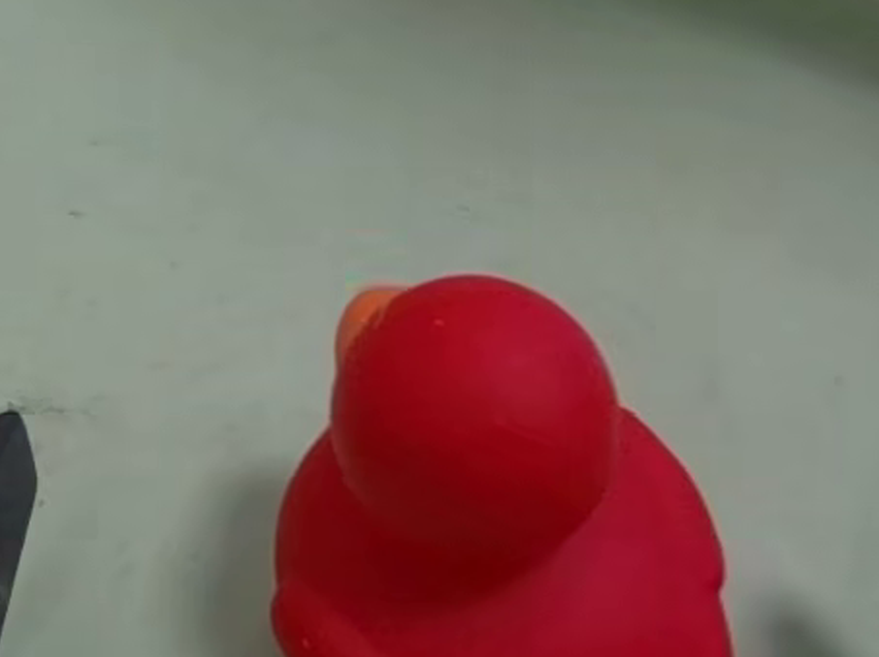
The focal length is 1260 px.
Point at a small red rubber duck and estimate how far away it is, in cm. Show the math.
Location: (497, 615)
Edges: (296, 474), (722, 612)
Size in the image = sqrt((722 - 296)**2 + (612 - 474)**2) = 448 px
True size ~ 4.4 cm
Distance from the camera = focal length * true size / size in the image = 1260 * 4.4 / 448 = 12.4 cm
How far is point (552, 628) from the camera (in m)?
0.116
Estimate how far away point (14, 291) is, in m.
0.156
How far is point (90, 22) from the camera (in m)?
0.180
